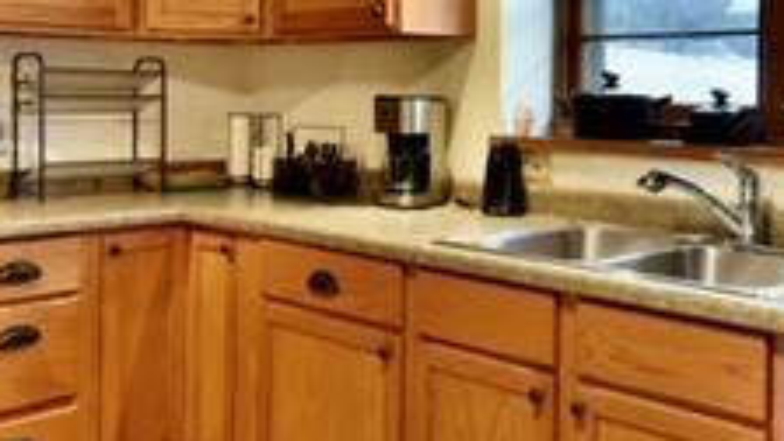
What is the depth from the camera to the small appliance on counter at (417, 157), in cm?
302.0
